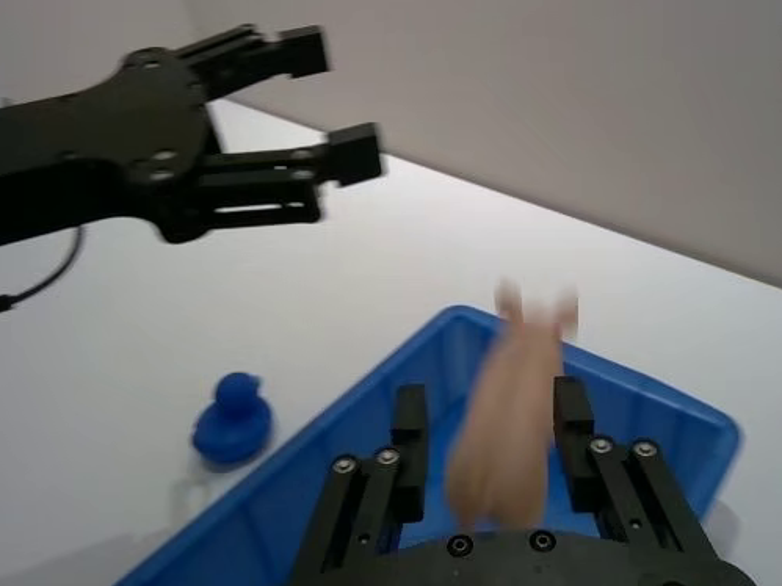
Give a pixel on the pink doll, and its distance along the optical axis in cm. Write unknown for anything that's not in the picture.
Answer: <508, 419>, 16.4 cm
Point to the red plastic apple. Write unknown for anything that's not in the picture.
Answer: unknown
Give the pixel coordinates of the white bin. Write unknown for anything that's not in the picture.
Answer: unknown
